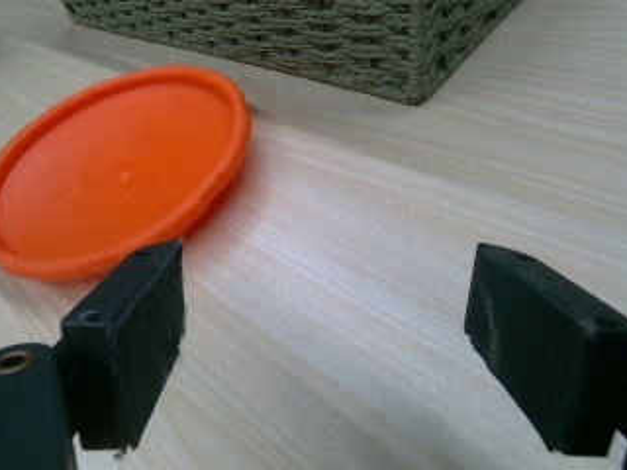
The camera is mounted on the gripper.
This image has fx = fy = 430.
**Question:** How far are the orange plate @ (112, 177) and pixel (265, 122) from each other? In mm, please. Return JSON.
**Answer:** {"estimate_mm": 90}

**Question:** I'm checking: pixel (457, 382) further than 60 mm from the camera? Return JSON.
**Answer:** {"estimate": true}

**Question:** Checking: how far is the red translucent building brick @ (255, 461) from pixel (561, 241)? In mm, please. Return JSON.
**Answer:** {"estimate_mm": null}

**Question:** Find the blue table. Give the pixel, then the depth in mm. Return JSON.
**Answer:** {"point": null, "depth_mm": null}

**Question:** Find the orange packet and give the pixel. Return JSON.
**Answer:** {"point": null}

